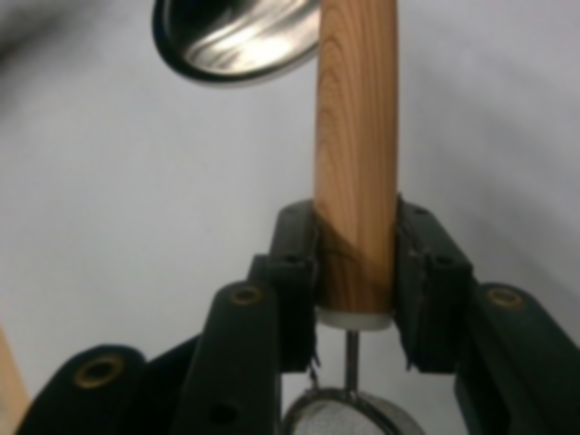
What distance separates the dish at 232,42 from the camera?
The camera's distance to the dish at 232,42 comes out to 23.3 cm.
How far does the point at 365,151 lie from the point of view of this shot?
The distance from the camera to the point at 365,151 is 9.4 cm.
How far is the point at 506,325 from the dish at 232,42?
A straight line from the point at 506,325 to the dish at 232,42 would be 22.0 cm long.
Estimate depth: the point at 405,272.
Relative to the camera, the point at 405,272 sits at a depth of 8.7 cm.
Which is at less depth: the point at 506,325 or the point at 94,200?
Out of the point at 506,325 and the point at 94,200, closest to the camera is the point at 506,325.
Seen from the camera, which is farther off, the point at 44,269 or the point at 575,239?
Seen from the camera, of the point at 44,269 and the point at 575,239 the further one is the point at 44,269.
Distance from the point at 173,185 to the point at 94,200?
The segment joining the point at 94,200 and the point at 173,185 has a length of 5.4 cm.
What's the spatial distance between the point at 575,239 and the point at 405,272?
The distance from the point at 575,239 to the point at 405,272 is 10.8 cm.
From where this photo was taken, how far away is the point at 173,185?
The point at 173,185 lies at roughly 22.3 cm from the camera.
